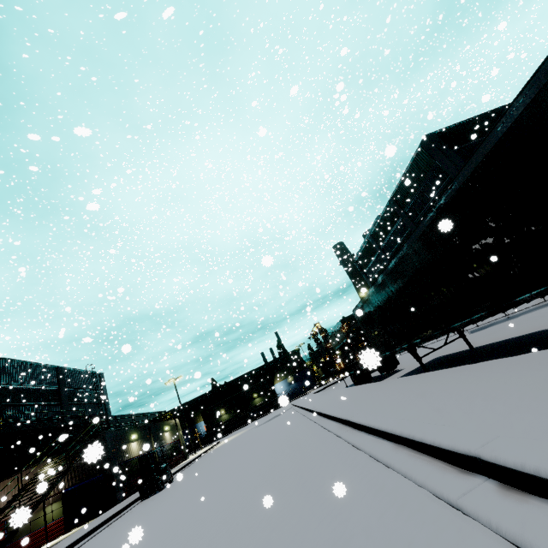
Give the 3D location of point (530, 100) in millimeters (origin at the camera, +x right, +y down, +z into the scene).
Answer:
(3912, -2645, 4180)

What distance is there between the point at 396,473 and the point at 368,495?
48 centimetres

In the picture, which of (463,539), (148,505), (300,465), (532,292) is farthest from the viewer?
(148,505)

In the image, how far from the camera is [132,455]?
23703 millimetres

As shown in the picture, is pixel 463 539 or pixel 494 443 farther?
pixel 494 443

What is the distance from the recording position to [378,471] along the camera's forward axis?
3926mm

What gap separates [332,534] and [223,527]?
300 cm

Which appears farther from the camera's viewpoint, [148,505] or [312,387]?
[312,387]

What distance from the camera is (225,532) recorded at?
4629 mm

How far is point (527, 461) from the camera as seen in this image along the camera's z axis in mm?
2020

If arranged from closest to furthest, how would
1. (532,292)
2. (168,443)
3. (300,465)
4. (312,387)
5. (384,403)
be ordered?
1. (532,292)
2. (300,465)
3. (384,403)
4. (168,443)
5. (312,387)

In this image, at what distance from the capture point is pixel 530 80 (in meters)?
4.12

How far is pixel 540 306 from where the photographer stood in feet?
36.9

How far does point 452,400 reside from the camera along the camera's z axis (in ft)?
14.4

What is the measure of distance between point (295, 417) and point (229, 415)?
48.6 meters

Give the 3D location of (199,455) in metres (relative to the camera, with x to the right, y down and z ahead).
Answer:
(-7.89, 19.16, 28.86)

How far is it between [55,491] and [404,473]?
2739 cm

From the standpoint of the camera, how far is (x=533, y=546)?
165 centimetres

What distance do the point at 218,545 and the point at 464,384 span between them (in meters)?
4.89

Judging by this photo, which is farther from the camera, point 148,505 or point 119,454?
point 119,454

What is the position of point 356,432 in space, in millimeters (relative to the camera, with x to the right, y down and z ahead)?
(1904, 3659, 6312)

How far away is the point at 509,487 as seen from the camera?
2227mm

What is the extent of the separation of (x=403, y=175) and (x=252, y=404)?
54.9 metres
